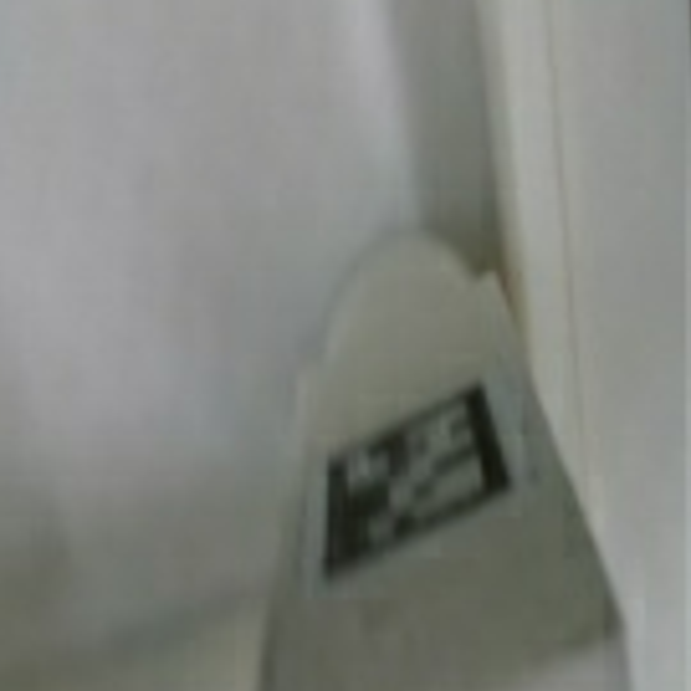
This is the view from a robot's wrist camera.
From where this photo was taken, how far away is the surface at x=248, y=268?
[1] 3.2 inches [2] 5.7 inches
2
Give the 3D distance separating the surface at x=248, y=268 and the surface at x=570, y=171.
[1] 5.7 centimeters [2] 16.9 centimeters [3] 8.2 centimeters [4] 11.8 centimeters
1
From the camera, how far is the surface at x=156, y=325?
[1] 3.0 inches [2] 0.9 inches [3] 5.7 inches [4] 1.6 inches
3
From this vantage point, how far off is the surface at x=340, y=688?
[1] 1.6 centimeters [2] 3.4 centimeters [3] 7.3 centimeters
3
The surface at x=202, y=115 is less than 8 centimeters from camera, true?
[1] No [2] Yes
1
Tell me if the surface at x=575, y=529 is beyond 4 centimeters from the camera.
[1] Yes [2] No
1
